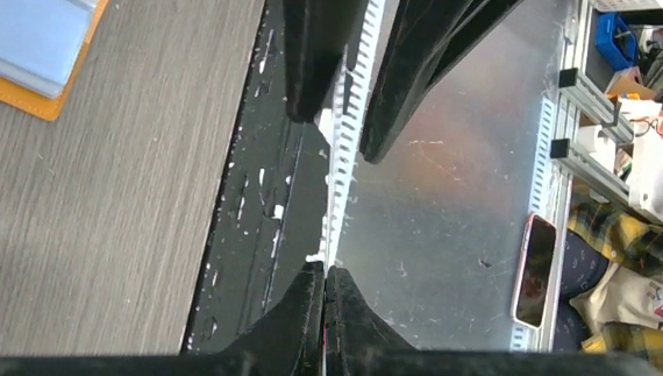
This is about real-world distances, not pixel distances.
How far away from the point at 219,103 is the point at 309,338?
338 millimetres

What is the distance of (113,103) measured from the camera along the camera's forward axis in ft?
1.137

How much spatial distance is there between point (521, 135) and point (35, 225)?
0.600 meters

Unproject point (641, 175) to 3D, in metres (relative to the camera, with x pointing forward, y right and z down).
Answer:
(0.898, 0.556, -0.023)

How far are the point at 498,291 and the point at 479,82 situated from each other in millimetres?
270

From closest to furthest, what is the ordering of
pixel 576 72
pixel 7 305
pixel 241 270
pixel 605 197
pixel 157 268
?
pixel 7 305, pixel 157 268, pixel 241 270, pixel 576 72, pixel 605 197

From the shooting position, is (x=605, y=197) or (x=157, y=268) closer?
(x=157, y=268)

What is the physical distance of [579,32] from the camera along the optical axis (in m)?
0.829

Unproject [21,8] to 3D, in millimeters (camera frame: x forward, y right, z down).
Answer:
(301, -185, -107)

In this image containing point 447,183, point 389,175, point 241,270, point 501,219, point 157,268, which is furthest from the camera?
point 501,219

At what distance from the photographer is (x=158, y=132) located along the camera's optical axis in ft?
1.204

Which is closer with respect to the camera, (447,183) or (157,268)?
(157,268)

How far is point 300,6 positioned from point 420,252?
0.453 m

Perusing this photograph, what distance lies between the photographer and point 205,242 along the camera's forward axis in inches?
15.24

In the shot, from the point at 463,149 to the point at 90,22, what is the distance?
42.7 cm

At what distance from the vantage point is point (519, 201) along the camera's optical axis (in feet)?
2.270

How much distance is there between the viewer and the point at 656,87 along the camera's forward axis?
332.2 centimetres

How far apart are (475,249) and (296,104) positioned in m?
0.517

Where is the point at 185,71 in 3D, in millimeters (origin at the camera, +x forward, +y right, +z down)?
(383, -110, -87)

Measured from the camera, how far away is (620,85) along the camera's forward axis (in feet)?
9.869

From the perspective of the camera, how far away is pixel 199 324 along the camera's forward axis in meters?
0.380

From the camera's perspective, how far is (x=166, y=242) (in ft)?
1.206

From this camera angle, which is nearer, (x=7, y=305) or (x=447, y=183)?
(x=7, y=305)
